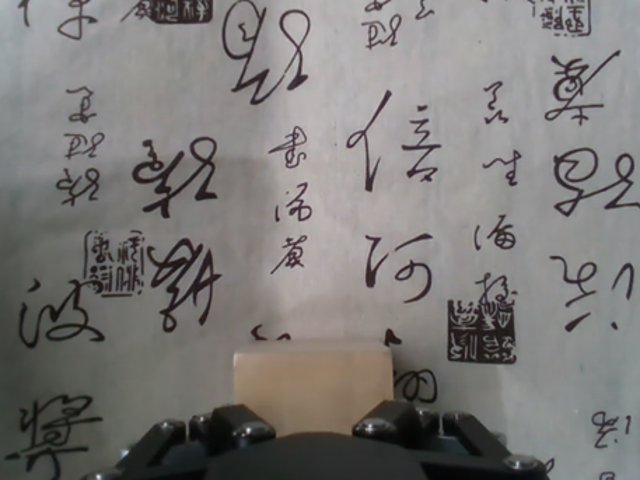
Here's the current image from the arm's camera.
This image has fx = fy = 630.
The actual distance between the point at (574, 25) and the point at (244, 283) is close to 0.200 meters.
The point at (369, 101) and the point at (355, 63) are 0.020 meters apart.
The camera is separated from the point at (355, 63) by 0.302 meters.
